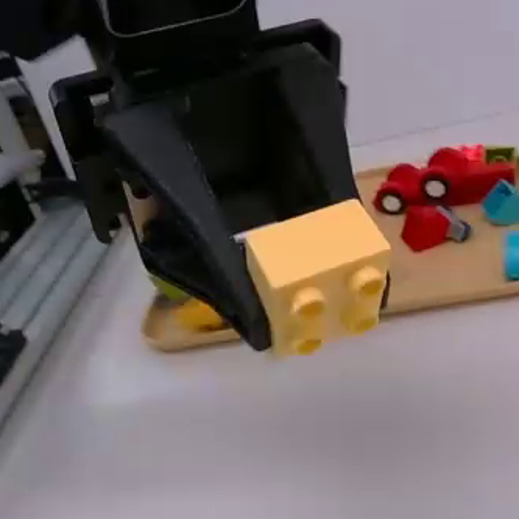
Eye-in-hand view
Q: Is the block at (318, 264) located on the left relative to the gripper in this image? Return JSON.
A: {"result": false}
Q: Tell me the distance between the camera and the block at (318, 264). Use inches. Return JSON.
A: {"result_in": 6}
